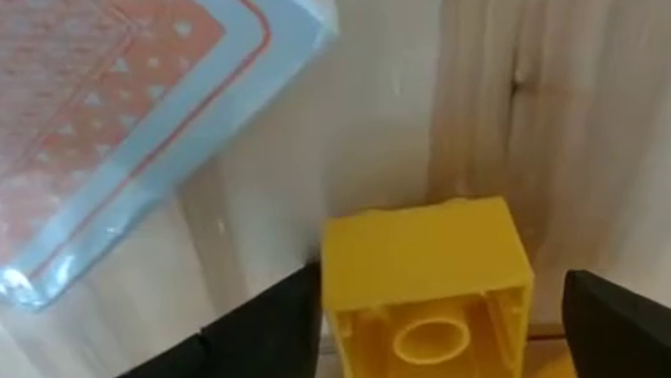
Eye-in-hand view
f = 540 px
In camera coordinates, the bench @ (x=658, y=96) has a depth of 0.082 meters.
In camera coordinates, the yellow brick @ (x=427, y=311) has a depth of 0.087 meters.
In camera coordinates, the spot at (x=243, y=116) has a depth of 0.063 meters.
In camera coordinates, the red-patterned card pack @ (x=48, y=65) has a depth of 0.060 meters.
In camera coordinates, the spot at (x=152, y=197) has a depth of 0.071 meters.
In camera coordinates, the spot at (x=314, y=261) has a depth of 0.106 meters.
